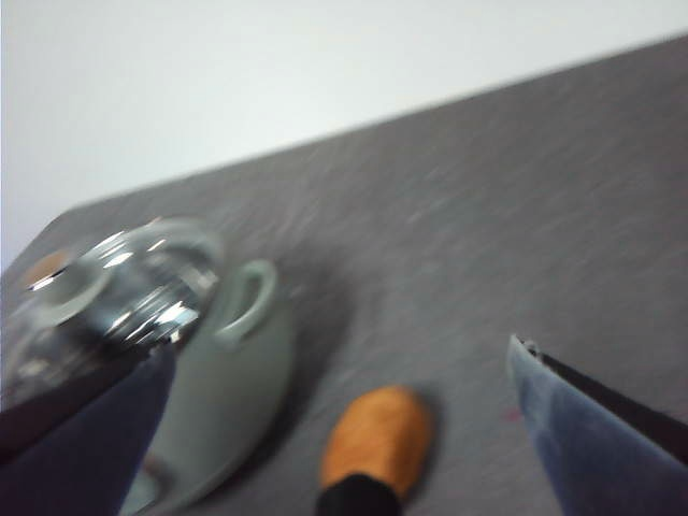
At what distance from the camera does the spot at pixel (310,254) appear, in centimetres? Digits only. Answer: 58.2
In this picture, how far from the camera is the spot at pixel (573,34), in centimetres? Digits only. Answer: 63.4
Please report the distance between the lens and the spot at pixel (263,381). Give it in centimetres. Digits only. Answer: 38.8
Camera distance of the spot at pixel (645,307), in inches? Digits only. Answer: 14.4
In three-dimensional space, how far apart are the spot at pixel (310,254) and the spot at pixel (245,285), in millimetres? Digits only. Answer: 197
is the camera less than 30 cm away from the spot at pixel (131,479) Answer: yes
